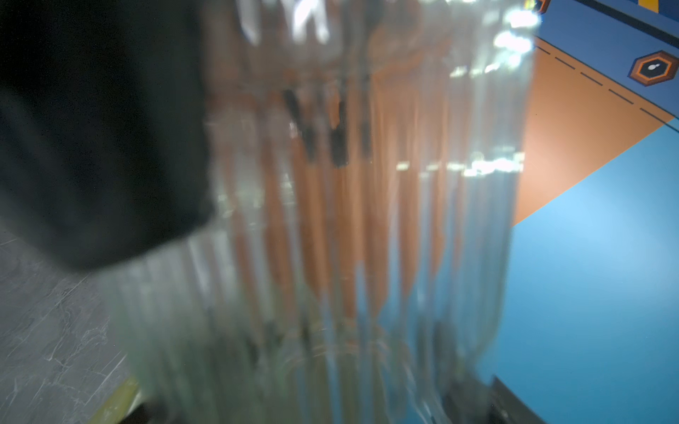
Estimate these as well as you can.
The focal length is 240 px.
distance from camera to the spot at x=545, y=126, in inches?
The depth is 15 inches.
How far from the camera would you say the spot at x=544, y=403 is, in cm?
Roughly 34 centimetres.
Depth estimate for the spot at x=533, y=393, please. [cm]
Approximately 35 centimetres.
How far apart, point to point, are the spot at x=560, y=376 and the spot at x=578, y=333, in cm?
~6 centimetres
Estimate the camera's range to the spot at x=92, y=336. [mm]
Approximately 341 millimetres.
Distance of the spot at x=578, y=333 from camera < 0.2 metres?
no
